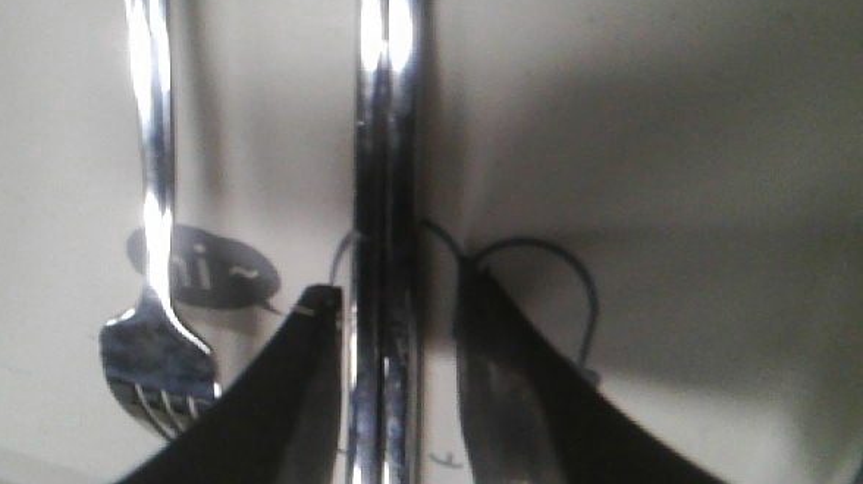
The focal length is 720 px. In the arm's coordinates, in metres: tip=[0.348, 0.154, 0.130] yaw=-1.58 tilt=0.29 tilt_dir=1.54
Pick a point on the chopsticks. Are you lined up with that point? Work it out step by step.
Chopsticks: pixel (388, 157)
Where the gripper would land: (425, 298)
Gap right in the image ≈ -0.006 m
Gap up in the image ≈ 0.026 m
Image right, in the arm's axes = (cos(yaw), sin(yaw)) = (cos(-1.58), sin(-1.58)) = (-0.009, -1.000)
Image up, in the arm's axes = (-sin(yaw), cos(yaw)) = (1.000, -0.009)
Move = gap right * image right + gap up * image up = -0.006 * (-0.009, -1.000) + 0.026 * (1.000, -0.009) = (0.026, 0.006) m
Goal = tip + move = (0.348, 0.154) + (0.026, 0.006) = (0.374, 0.160) m
Distance to move = sqrt(0.026^2 + 0.006^2) = 0.027 m
Lined up (within 0.02 m)? 0.027 >= 0.02, so no
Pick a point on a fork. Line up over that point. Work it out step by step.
Fork: pixel (150, 185)
Where the gripper would land: (425, 298)
Gap right in the image ≈ -0.049 m
Gap up in the image ≈ 0.019 m
Image right, in the arm's axes = (cos(yaw), sin(yaw)) = (cos(-1.58), sin(-1.58)) = (-0.009, -1.000)
Image up, in the arm's axes = (-sin(yaw), cos(yaw)) = (1.000, -0.009)
Move = gap right * image right + gap up * image up = -0.049 * (-0.009, -1.000) + 0.019 * (1.000, -0.009) = (0.019, 0.049) m
Goal = tip + move = (0.348, 0.154) + (0.019, 0.049) = (0.367, 0.203) m
Distance to move = sqrt(0.019^2 + 0.049^2) = 0.053 m
Lined up before the move (within 0.02 m)? 0.053 >= 0.02, so no
